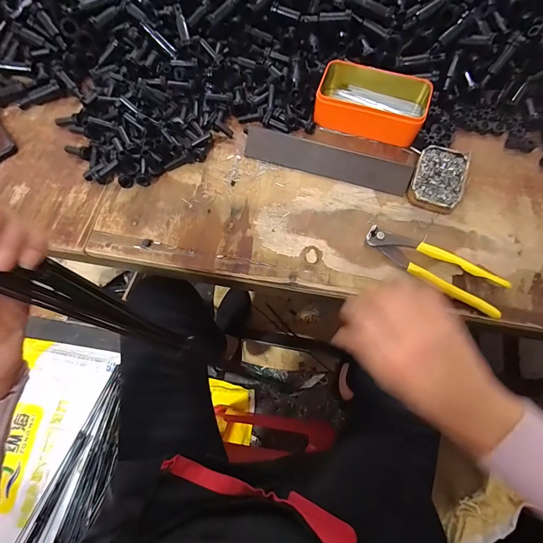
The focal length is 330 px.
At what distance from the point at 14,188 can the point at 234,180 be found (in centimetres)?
29.0

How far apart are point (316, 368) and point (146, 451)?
0.691 m

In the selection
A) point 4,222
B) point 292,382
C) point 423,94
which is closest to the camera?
point 4,222

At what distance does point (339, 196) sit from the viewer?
433 millimetres

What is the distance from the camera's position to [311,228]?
16.48 inches

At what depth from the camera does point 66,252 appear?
407mm

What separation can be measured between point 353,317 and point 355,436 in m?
0.239

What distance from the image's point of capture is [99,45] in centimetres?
47.6

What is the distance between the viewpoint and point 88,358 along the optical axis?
105.9 centimetres

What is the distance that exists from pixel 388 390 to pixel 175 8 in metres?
0.561

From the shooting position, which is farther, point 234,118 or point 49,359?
point 49,359

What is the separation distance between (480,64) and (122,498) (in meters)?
0.739

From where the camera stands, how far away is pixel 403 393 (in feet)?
0.929

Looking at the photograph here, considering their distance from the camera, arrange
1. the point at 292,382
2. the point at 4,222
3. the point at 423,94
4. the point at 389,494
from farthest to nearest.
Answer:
the point at 292,382, the point at 423,94, the point at 389,494, the point at 4,222

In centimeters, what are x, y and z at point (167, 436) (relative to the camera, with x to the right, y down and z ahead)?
(-13.3, 21.1, 42.3)

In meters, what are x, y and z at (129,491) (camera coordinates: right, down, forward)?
(-0.177, 0.275, 0.412)

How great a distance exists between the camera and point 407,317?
10.65 inches

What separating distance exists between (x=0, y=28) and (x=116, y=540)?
0.751 metres

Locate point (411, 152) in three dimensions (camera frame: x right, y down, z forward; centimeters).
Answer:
(19.0, -16.2, 45.1)

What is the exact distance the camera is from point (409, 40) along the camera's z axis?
0.476 meters

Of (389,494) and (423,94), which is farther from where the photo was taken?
(423,94)

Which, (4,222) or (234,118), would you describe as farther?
(234,118)

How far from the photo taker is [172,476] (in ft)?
1.334
